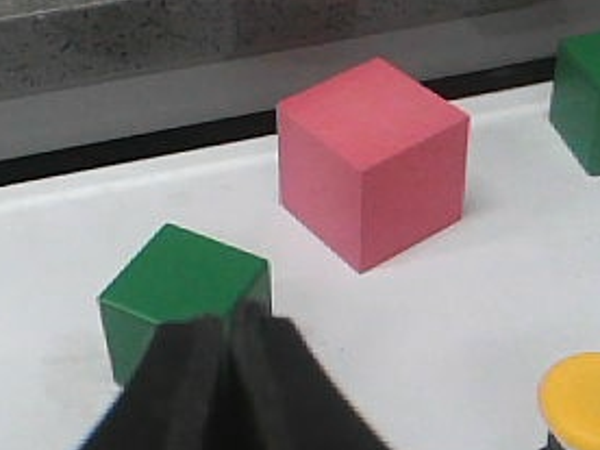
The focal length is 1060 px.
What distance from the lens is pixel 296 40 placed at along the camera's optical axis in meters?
0.516

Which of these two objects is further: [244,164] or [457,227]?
[244,164]

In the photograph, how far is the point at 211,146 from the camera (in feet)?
1.823

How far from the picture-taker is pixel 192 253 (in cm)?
42.0

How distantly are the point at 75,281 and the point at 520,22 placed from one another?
0.849 ft

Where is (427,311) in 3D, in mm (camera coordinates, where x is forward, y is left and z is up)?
(461, -53, -36)

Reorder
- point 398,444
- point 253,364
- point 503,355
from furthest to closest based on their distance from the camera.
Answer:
point 503,355 → point 398,444 → point 253,364

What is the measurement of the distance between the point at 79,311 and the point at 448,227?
17.2 centimetres

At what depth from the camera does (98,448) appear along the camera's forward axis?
0.089 meters

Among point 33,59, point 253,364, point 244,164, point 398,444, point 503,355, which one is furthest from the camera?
point 244,164

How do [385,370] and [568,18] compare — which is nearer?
[385,370]

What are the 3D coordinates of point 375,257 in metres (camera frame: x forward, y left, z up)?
(0.477, -0.033, -0.014)

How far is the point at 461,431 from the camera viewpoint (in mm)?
416

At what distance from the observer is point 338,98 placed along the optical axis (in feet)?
1.560

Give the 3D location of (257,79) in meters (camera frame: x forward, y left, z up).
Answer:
(0.529, 0.021, 0.073)

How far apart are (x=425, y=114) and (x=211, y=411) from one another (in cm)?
37.4

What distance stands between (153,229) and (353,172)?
0.112 m

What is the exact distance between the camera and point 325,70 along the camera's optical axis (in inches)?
21.07

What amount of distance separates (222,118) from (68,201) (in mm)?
90

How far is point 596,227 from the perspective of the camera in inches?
19.46

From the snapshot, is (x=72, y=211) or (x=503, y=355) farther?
(x=72, y=211)

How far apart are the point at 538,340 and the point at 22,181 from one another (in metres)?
0.266

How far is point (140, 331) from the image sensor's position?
15.85 inches
